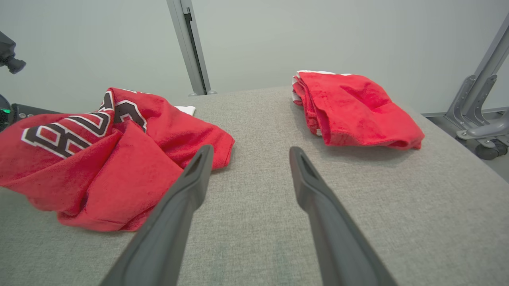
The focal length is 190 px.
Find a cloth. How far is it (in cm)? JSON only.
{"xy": [94, 164], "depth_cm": 17.6}
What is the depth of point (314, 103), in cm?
23.0
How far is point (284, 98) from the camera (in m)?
0.361
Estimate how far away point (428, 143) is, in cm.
24.5
